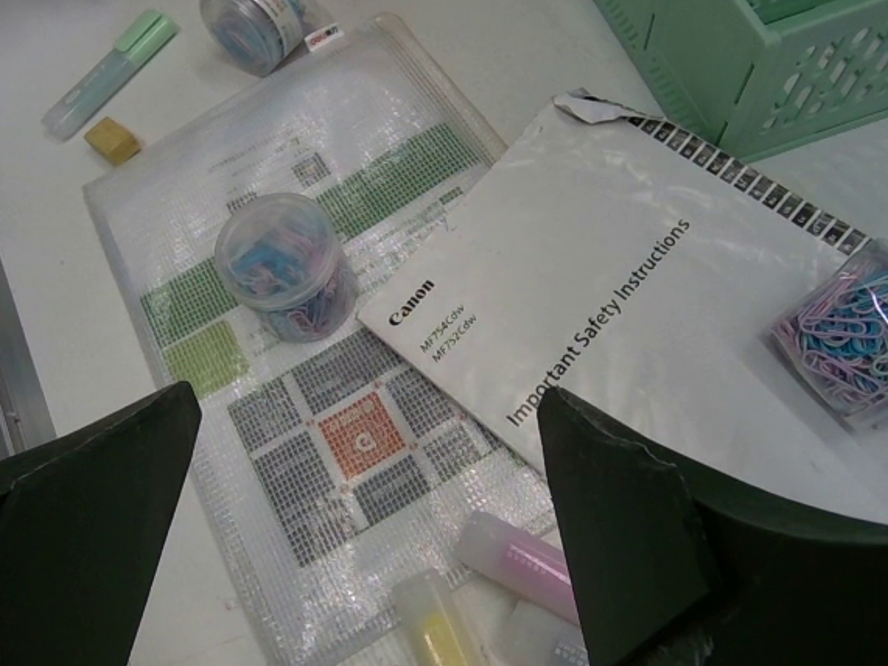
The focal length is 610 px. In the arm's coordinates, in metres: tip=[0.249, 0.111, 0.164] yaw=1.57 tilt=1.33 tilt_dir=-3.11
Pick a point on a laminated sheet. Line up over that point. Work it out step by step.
Laminated sheet: at (341, 472)
Where the gripper would land: (426, 505)
Error right in the image ≈ -0.041 m
Error up in the image ≈ 0.016 m
Image right, in the arm's axes = (cos(yaw), sin(yaw)) = (cos(1.57), sin(1.57)) = (0.001, 1.000)
Image up, in the arm's axes = (-sin(yaw), cos(yaw)) = (-1.000, 0.001)
Move = error right × image right + error up × image up = -0.041 × (0.001, 1.000) + 0.016 × (-1.000, 0.001) = (-0.016, -0.041) m
Target = tip + move = (0.249, 0.111) + (-0.016, -0.041) = (0.233, 0.070) m
Length of the move = √((-0.016)² + (-0.041)²) = 0.044 m
Lined up before the move (within 0.02 m)? 0.044 ≥ 0.02, so no
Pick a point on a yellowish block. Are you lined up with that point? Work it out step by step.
Yellowish block: at (109, 139)
Where the gripper would land: (426, 505)
Error right in the image ≈ -0.204 m
Error up in the image ≈ 0.236 m
Image right, in the arm's axes = (cos(yaw), sin(yaw)) = (cos(1.57), sin(1.57)) = (0.001, 1.000)
Image up, in the arm's axes = (-sin(yaw), cos(yaw)) = (-1.000, 0.001)
Move = error right × image right + error up × image up = -0.204 × (0.001, 1.000) + 0.236 × (-1.000, 0.001) = (-0.236, -0.204) m
Target = tip + move = (0.249, 0.111) + (-0.236, -0.204) = (0.013, -0.093) m
Length of the move = √((-0.236)² + (-0.204)²) = 0.312 m
Lined up (within 0.02 m)? 0.312 ≥ 0.02, so no
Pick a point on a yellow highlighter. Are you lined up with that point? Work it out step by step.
Yellow highlighter: at (448, 658)
Where the gripper would land: (426, 505)
Error right in the image ≈ 0.009 m
Error up in the image ≈ -0.064 m
Image right, in the arm's axes = (cos(yaw), sin(yaw)) = (cos(1.57), sin(1.57)) = (0.001, 1.000)
Image up, in the arm's axes = (-sin(yaw), cos(yaw)) = (-1.000, 0.001)
Move = error right × image right + error up × image up = 0.009 × (0.001, 1.000) + (-0.064) × (-1.000, 0.001) = (0.064, 0.009) m
Target = tip + move = (0.249, 0.111) + (0.064, 0.009) = (0.313, 0.120) m
Length of the move = √(0.064² + 0.009²) = 0.065 m
Lined up (within 0.02 m)? 0.065 ≥ 0.02, so no
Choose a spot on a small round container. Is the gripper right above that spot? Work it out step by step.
Small round container: at (283, 263)
Where the gripper would land: (426, 505)
Error right in the image ≈ -0.063 m
Error up in the image ≈ 0.107 m
Image right, in the arm's axes = (cos(yaw), sin(yaw)) = (cos(1.57), sin(1.57)) = (0.001, 1.000)
Image up, in the arm's axes = (-sin(yaw), cos(yaw)) = (-1.000, 0.001)
Move = error right × image right + error up × image up = -0.063 × (0.001, 1.000) + 0.107 × (-1.000, 0.001) = (-0.107, -0.063) m
Target = tip + move = (0.249, 0.111) + (-0.107, -0.063) = (0.142, 0.048) m
Length of the move = √((-0.107)² + (-0.063)²) = 0.124 m
Lined up (within 0.02 m)? 0.124 ≥ 0.02, so no
